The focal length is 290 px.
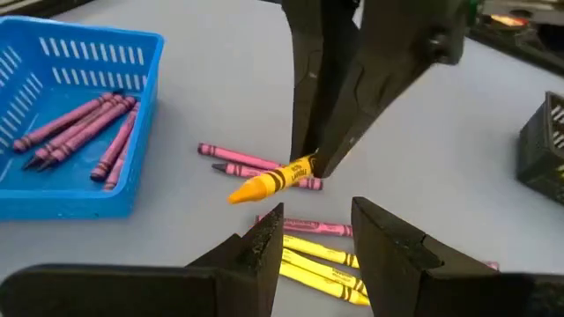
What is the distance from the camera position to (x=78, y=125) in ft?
0.722

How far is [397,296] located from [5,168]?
0.260 metres

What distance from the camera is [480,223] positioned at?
25.3 centimetres

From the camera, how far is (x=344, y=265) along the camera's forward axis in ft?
0.685

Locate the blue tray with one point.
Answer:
(53, 190)

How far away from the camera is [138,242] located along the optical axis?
0.191 metres

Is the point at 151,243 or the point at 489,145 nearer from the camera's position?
the point at 151,243

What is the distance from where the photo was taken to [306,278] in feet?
0.631

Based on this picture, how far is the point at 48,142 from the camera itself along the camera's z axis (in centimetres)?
21.7

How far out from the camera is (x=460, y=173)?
28.3 centimetres

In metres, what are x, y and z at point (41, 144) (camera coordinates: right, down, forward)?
(-0.185, -0.013, 0.214)

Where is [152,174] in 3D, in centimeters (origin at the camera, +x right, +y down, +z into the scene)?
(-10.3, 1.0, 22.2)

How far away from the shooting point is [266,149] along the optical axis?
25.7cm

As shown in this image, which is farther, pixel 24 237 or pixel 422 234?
pixel 24 237

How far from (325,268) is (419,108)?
0.229 meters

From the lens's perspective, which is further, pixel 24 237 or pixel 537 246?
pixel 537 246

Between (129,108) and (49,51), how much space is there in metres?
0.073

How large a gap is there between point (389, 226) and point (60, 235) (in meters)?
0.207
